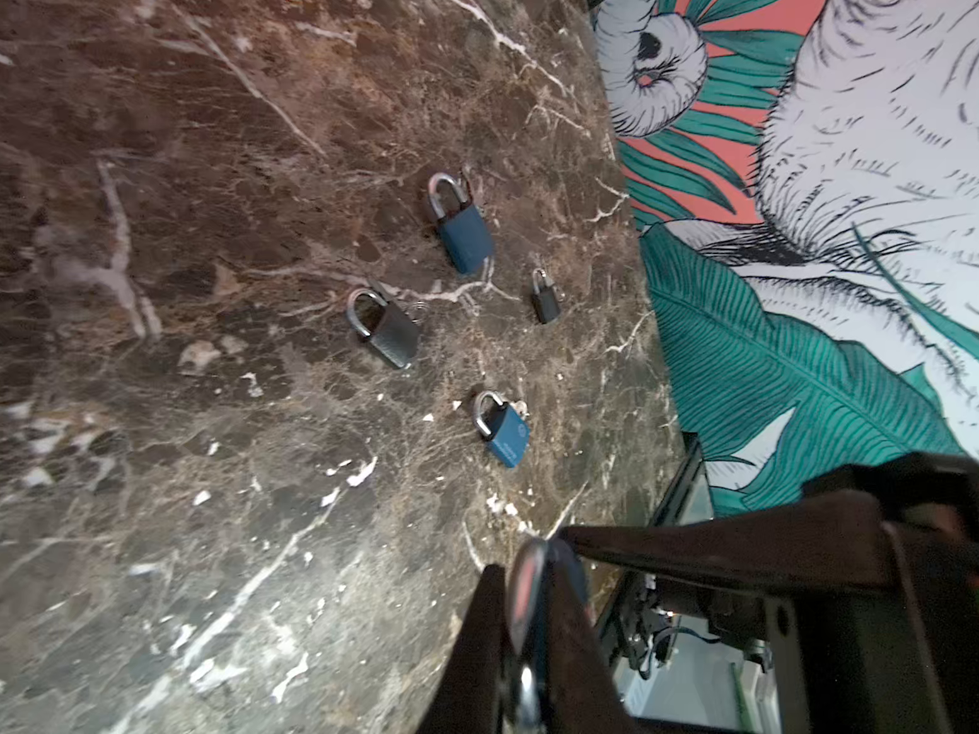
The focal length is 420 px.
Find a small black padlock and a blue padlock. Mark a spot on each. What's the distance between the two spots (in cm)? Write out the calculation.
Small black padlock: at (396, 333), depth ≈ 27.1 cm
Blue padlock: at (505, 433), depth ≈ 33.5 cm
Difference in the image plane ≈ 9.9 cm
Depth difference = 33.5 − 27.1 = 6.4 cm
Straight-line distance = √(difference in the image plane² + depth difference²) = √(9.9² + 6.4²) = 11.8 cm
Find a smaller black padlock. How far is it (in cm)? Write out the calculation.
Pixel: (547, 310)
Opposite edges: (536, 270), (550, 321)
Size in the image = √((550 − 536)² + (321 − 270)²) = 53 px
True size ≈ 5.2 cm
Distance = focal length × true size ÷ size in the image = 420 × 5.2 ÷ 53 = 41.2 cm
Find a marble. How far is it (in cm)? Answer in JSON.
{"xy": [224, 509], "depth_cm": 19.5}
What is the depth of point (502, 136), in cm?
41.5
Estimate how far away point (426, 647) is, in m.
0.269
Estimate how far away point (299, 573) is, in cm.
21.6
